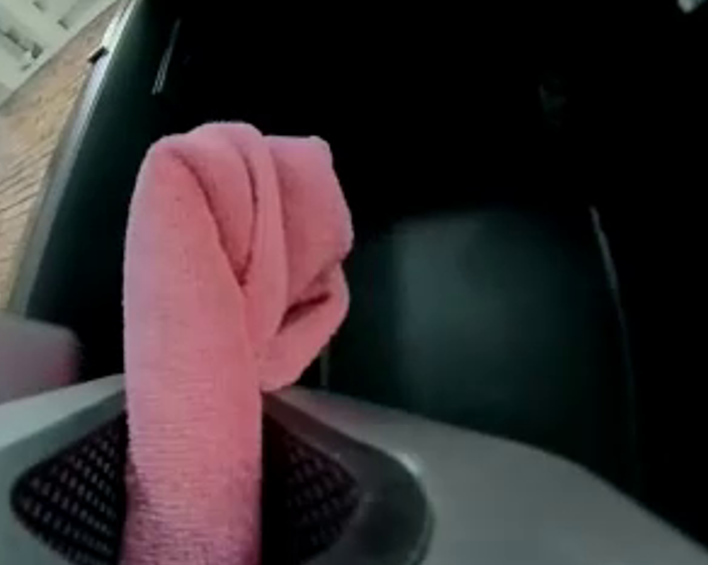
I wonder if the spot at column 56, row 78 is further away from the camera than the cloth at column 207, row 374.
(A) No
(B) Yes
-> B
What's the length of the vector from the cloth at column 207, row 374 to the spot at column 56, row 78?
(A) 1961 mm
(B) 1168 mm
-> A
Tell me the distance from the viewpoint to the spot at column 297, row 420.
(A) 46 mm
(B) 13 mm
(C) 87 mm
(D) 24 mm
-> C
